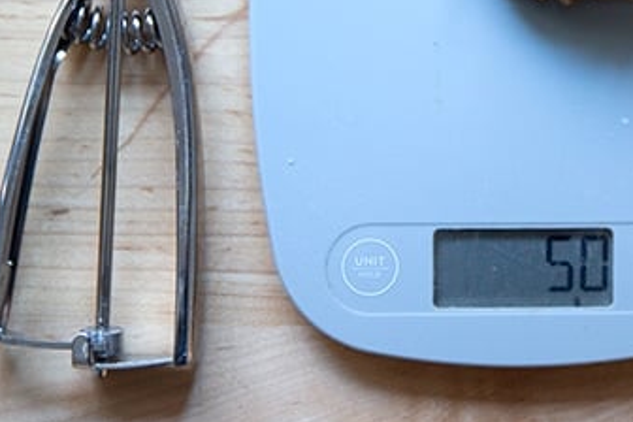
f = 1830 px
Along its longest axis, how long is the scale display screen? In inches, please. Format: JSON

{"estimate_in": 2.1}

